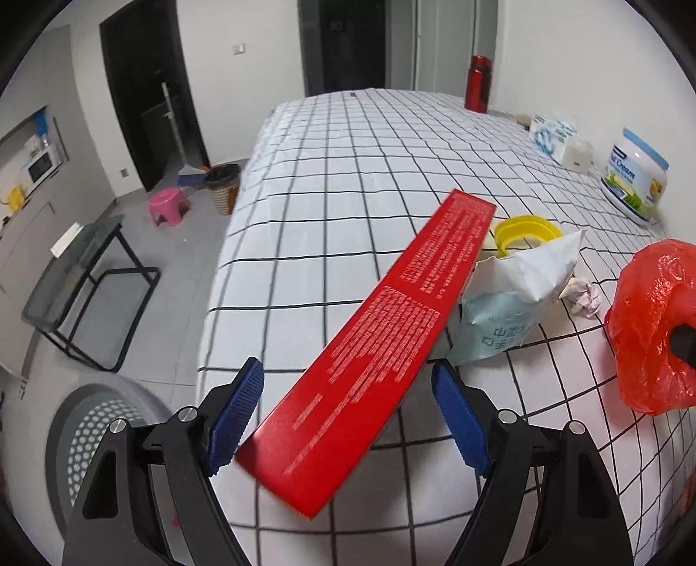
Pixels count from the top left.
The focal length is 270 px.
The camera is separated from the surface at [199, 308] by 110 cm.
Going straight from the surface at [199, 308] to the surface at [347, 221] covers 112 cm.
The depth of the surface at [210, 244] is 138 cm.
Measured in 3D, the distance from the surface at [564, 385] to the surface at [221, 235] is 162 cm.
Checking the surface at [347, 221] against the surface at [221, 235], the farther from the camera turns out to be the surface at [221, 235].
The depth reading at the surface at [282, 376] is 15 cm.
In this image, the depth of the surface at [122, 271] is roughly 126 cm.
